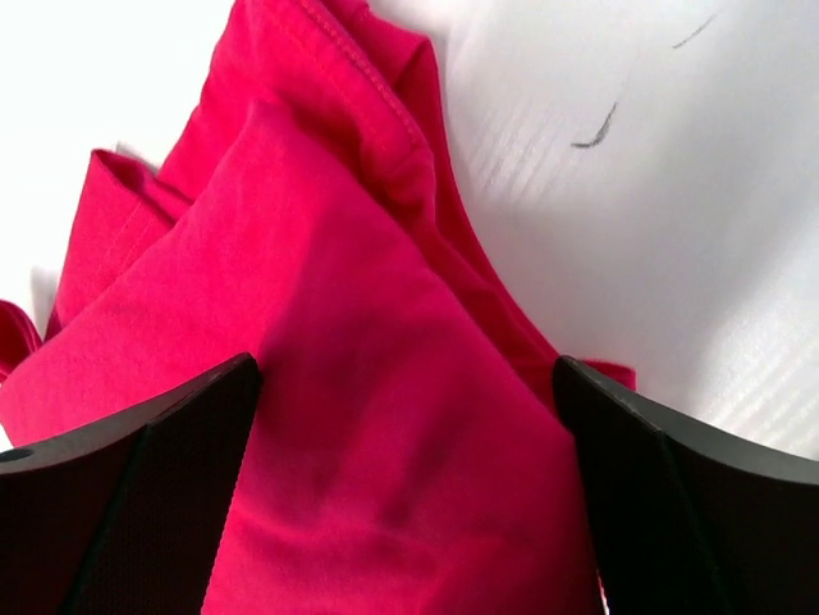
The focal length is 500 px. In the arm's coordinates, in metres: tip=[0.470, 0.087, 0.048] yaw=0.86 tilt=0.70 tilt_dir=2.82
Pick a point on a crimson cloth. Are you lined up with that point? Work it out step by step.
Crimson cloth: at (384, 423)
Where the gripper would land, going straight down: (402, 367)
Gap right in the image ≈ 0.004 m
Gap up in the image ≈ -0.006 m
Image right, in the arm's axes = (cos(yaw), sin(yaw)) = (cos(0.86), sin(0.86)) = (0.652, 0.758)
Image up, in the arm's axes = (-sin(yaw), cos(yaw)) = (-0.758, 0.652)
Move = gap right × image right + gap up × image up = 0.004 × (0.652, 0.758) + (-0.006) × (-0.758, 0.652) = (0.007, -0.001) m
Goal = tip + move = (0.470, 0.087) + (0.007, -0.001) = (0.477, 0.086) m
Distance to move = √(0.007² + (-0.001)²) = 0.007 m
Lined up (within 0.02 m)? 0.007 < 0.02, so yes
